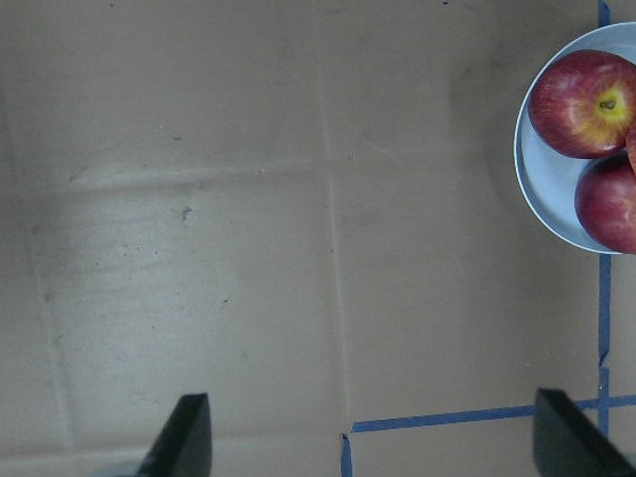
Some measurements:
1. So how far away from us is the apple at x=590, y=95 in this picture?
Maybe 364 mm.
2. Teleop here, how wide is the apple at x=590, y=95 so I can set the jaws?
Around 70 mm across.
